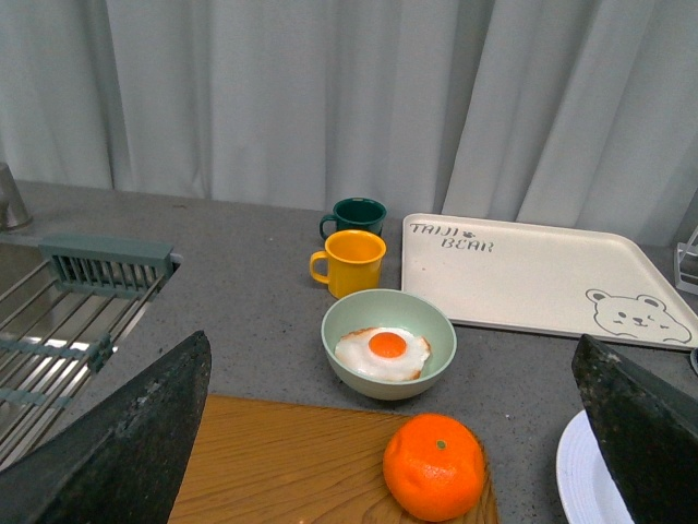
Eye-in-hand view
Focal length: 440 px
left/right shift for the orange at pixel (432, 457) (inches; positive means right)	2.0
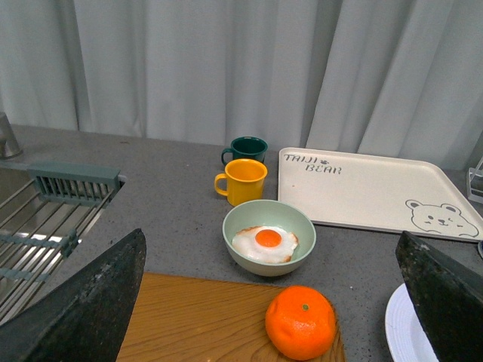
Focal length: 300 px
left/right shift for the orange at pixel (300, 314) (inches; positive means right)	2.0
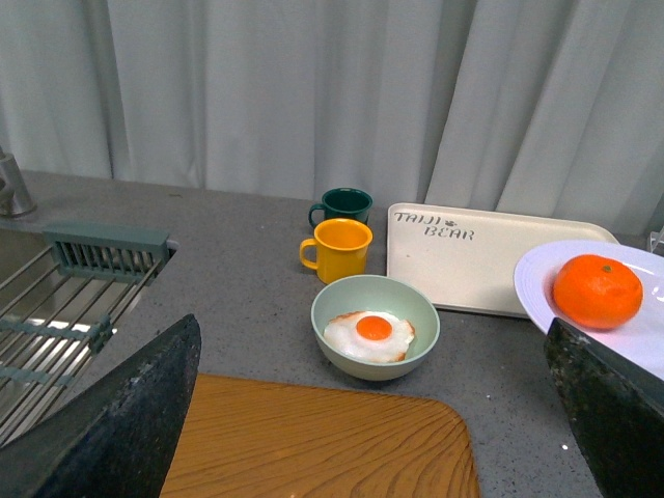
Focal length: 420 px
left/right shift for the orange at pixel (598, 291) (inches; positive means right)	9.7
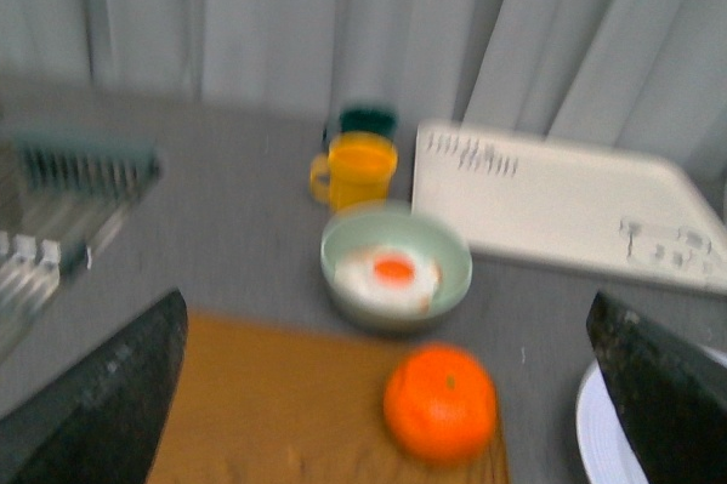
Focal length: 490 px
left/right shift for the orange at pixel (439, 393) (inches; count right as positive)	2.2
